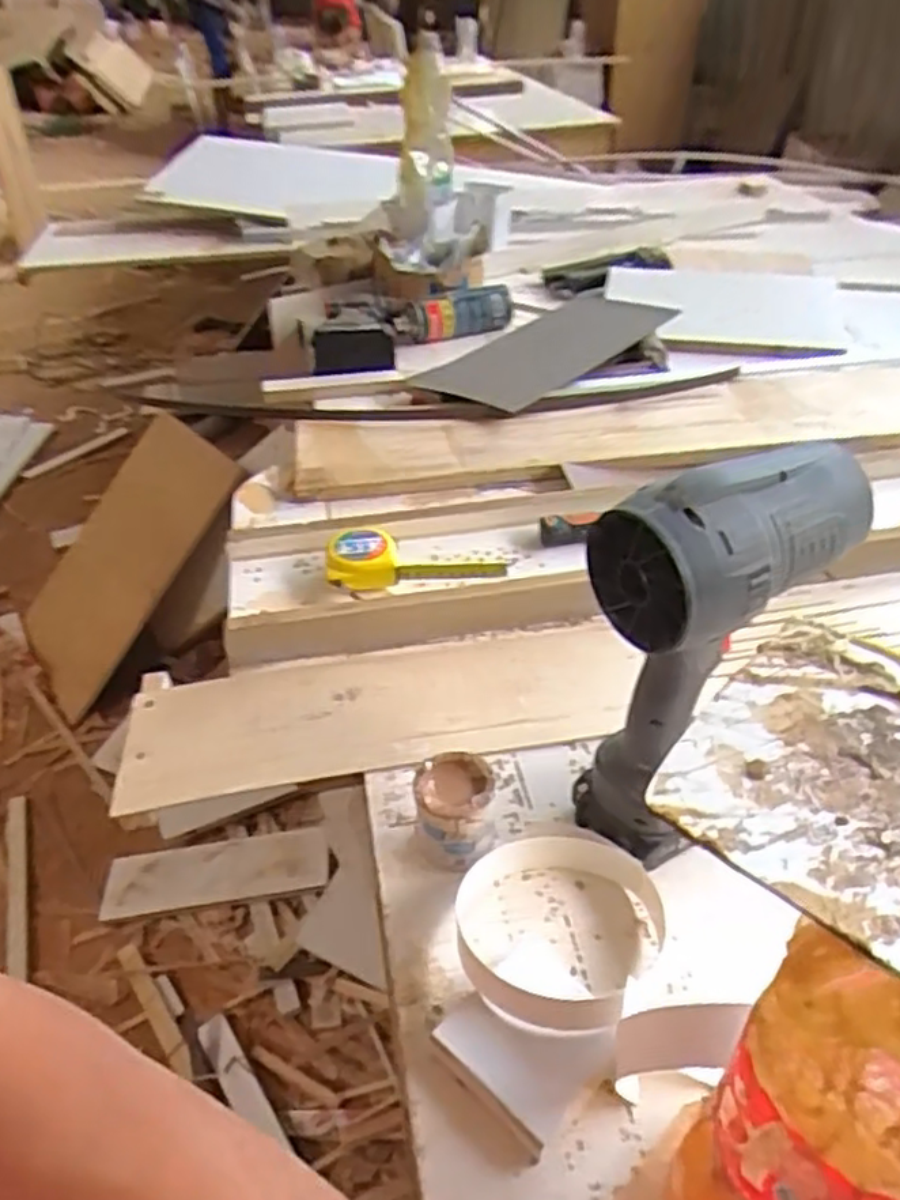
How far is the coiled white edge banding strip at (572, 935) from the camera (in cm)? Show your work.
Endpoints: (456, 934), (665, 934)
True size ≈ 12.5 cm
Apparent size = 665 - 456 = 209 px
Focal length ≈ 850 px
Distance from the camera = focal length * true size / apparent size = 850 * 12.5 / 209 = 50.8 cm
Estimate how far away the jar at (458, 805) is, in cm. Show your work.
Endpoints: (455, 752), (455, 858)
True size ≈ 7.1 cm
Apparent size = 858 - 752 = 106 px
Distance from the camera = focal length * true size / apparent size = 850 * 7.1 / 106 = 56.9 cm
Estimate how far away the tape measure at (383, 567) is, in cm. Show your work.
Endpoints: (326, 578), (506, 562)
True size ≈ 16.5 cm
Apparent size = sqrt((506 - 326)^2 + (578 - 562)^2) = 181 px
Distance from the camera = focal length * true size / apparent size = 850 * 16.5 / 181 = 77.5 cm
